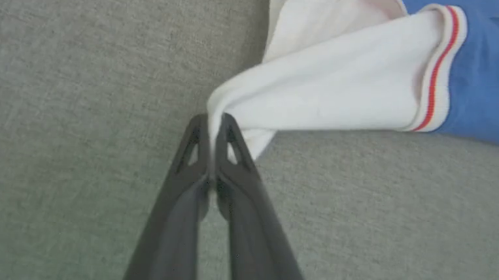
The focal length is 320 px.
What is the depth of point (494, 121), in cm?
16.9
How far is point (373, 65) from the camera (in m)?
0.133
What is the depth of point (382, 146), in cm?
15.7
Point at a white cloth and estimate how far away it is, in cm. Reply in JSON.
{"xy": [335, 78], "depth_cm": 12.8}
